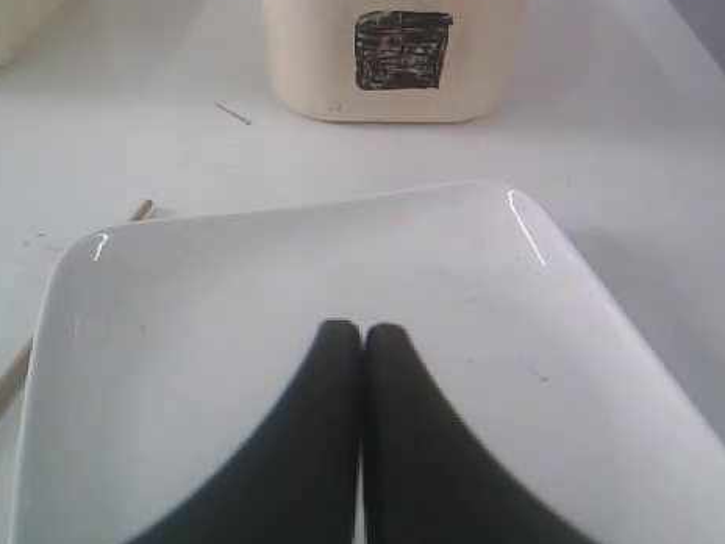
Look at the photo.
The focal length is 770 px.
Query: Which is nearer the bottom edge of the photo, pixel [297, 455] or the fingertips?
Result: pixel [297, 455]
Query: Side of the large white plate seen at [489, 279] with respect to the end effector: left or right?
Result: right
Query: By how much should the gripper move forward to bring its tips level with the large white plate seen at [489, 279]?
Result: 9.3 inches
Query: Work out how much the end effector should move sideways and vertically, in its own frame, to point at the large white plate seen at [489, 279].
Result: right by 2.6 inches, then down by 4.4 inches
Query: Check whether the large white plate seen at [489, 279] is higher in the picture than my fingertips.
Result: yes
